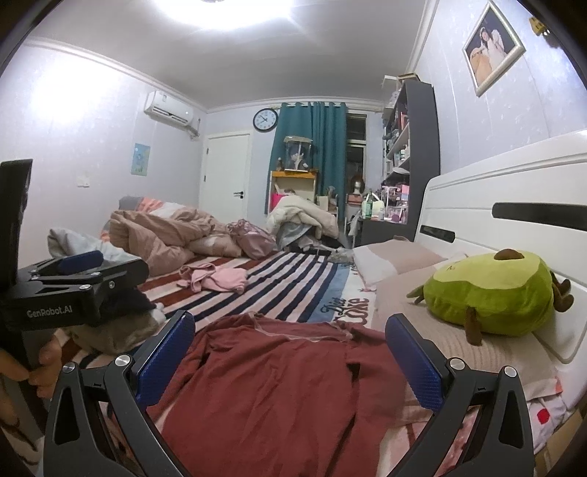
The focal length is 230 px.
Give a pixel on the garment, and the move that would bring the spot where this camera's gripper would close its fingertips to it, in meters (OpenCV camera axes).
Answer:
(279, 382), offset (-0.016, 0.203, 0.233)

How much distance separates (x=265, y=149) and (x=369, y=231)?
7.580ft

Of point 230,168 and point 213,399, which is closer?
point 213,399

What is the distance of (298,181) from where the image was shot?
2.995 meters

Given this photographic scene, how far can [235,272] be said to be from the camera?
2.941 feet

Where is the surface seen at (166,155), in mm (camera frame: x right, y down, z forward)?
(-1710, -1339, 2664)

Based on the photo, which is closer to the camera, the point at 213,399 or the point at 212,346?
the point at 213,399

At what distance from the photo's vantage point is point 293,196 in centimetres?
219.1

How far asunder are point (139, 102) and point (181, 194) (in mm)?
1569

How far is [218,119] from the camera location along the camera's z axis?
3259mm

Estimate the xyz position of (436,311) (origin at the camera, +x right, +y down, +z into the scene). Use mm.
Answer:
(351, 144, 437)

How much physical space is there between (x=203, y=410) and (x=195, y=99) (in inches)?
157.35

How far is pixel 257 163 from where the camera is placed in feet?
10.628

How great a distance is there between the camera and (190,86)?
244.6 cm

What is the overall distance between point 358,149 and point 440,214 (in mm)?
2273

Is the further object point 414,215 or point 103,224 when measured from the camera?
point 103,224

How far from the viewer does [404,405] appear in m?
0.264

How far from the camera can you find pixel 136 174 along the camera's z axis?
87.77 inches
